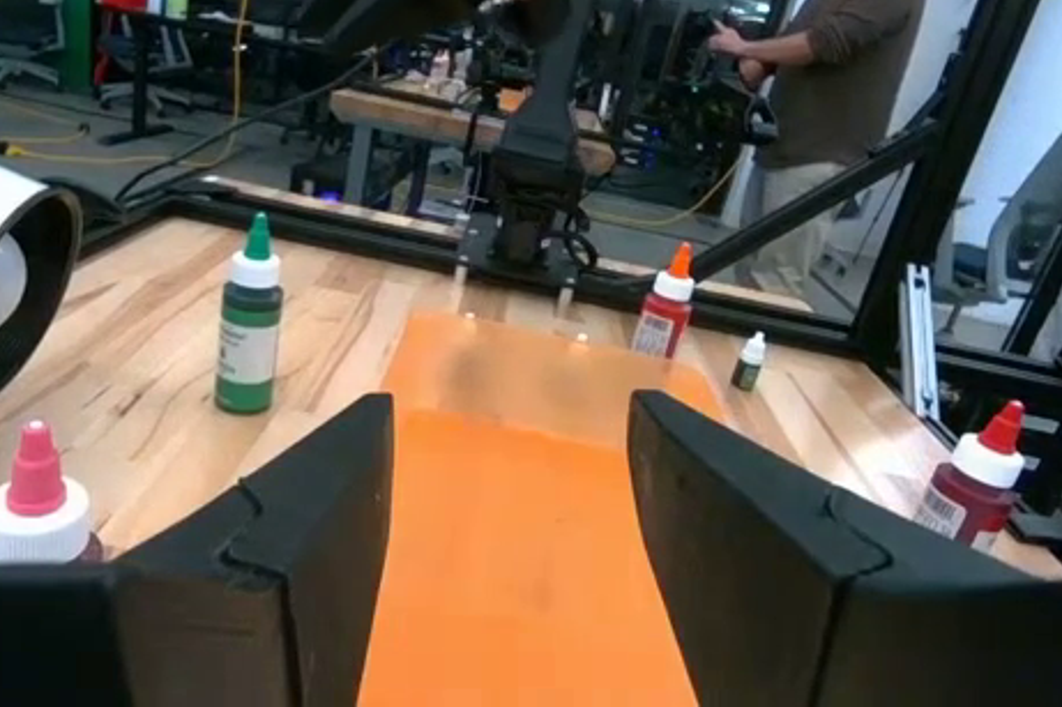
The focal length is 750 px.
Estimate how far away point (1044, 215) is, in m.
2.810
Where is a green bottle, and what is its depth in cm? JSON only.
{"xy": [252, 291], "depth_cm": 42.5}
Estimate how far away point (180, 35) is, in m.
4.082
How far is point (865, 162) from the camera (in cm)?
68.8
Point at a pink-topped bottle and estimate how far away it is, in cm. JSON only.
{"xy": [38, 507], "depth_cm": 20.6}
